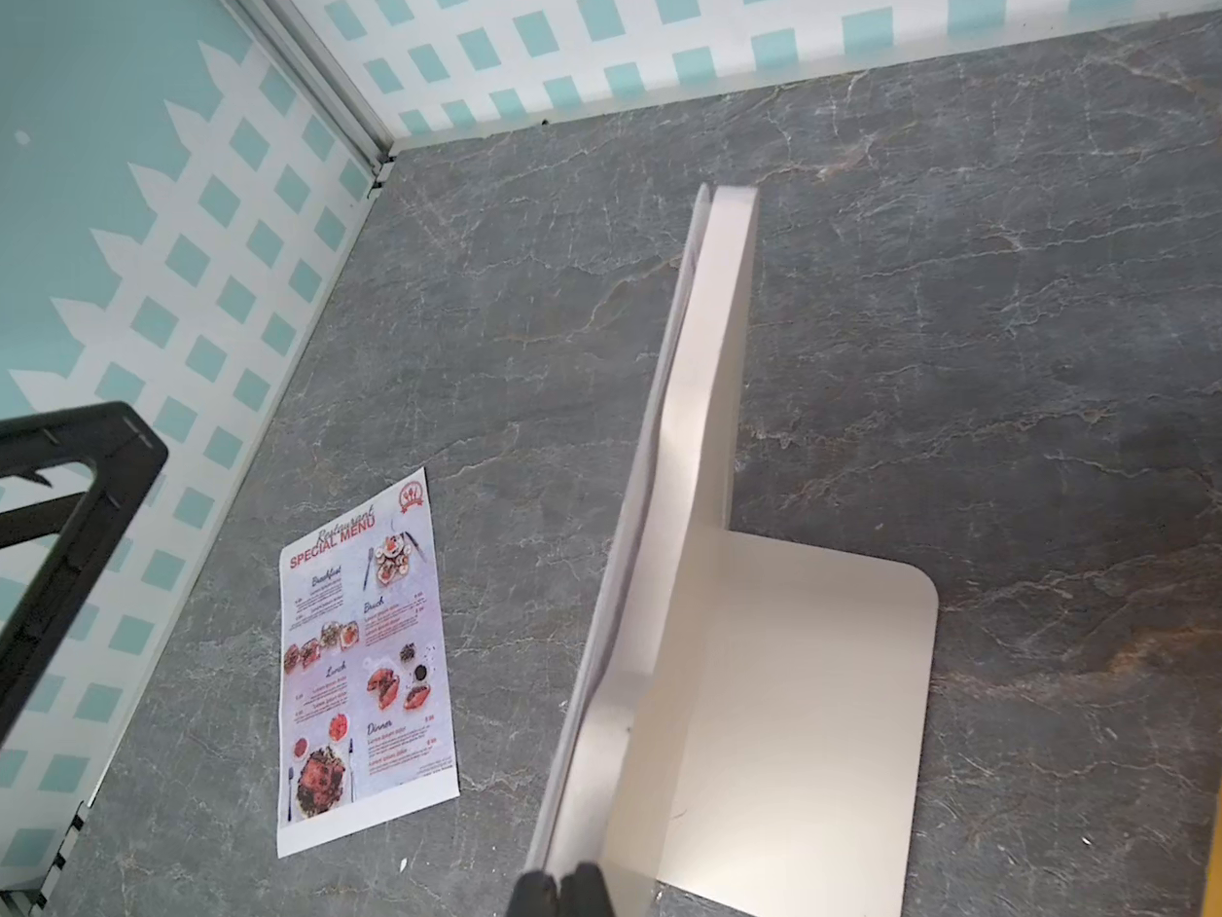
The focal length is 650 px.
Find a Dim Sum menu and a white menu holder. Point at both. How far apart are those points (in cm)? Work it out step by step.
Dim Sum menu: pixel (369, 737), depth ≈ 40.6 cm
White menu holder: pixel (732, 778), depth ≈ 29.7 cm
Difference in the image plane ≈ 19.7 cm
Depth difference = 40.6 − 29.7 = 10.9 cm
Total distance = √(difference in the image plane² + depth difference²) = √(19.7² + 10.9²) = 22.5 cm
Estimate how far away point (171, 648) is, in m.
0.534
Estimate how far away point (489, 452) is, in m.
0.441
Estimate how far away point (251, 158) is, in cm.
60.4
